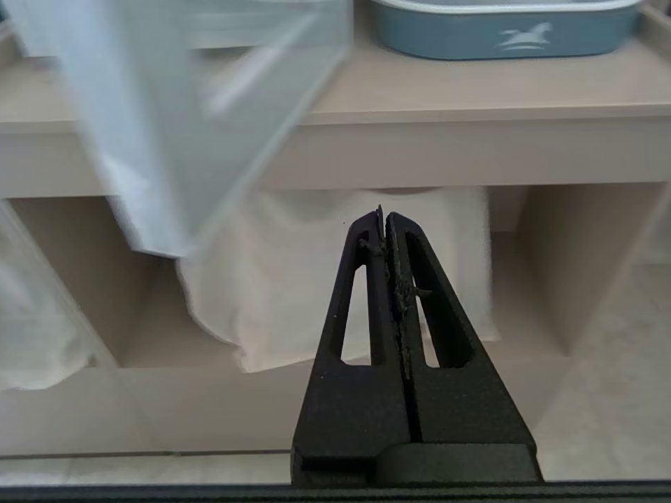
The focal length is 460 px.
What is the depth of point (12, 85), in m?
0.51
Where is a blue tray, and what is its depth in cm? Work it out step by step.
Position in the image: (504, 31)
Edges: (375, 30), (632, 30)
Apparent size = 632 - 375 = 257 px
Physical size ≈ 31.0 cm
Distance = focal length · physical size / apparent size = 460 · 31.0 / 257 = 55.5 cm
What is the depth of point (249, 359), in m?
0.79
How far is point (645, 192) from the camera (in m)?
0.58
